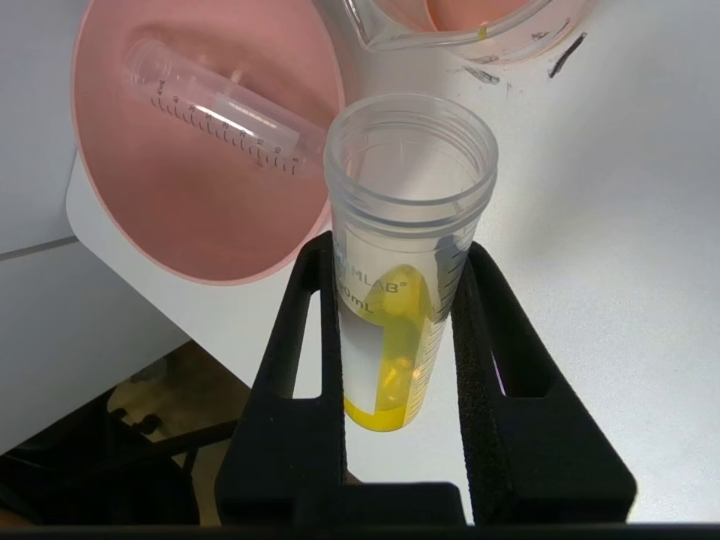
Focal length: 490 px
more distant: the surface at (172, 345) or the surface at (68, 69): the surface at (172, 345)
Euclidean distance the pink bowl seen at (177, 217) to the surface at (9, 97): 12.8 centimetres
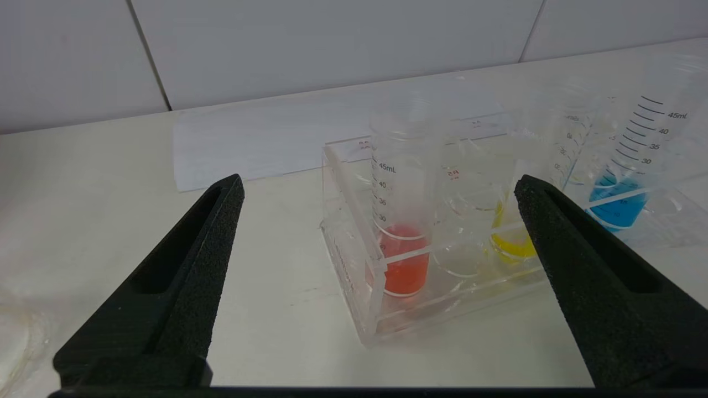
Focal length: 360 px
more distant: the white paper sheet seen at (249, 143) or the yellow-pigment test tube seen at (514, 231): the white paper sheet
Euclidean distance the yellow-pigment test tube seen at (514, 231) to the surface at (123, 92): 33.6 centimetres
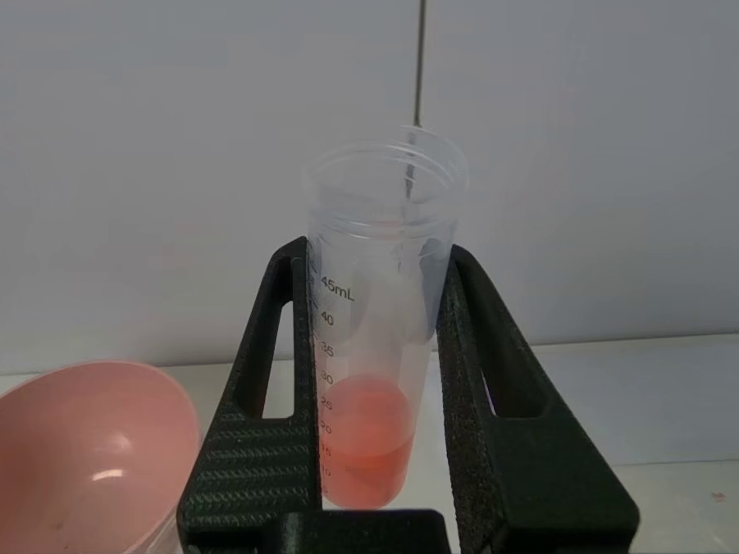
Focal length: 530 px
more distant: the red-pigment tube seen at (374, 349) or the surface at (84, 408): the surface at (84, 408)
Euclidean distance the surface at (631, 46) to the red-pigment tube seen at (374, 349): 29.2 centimetres
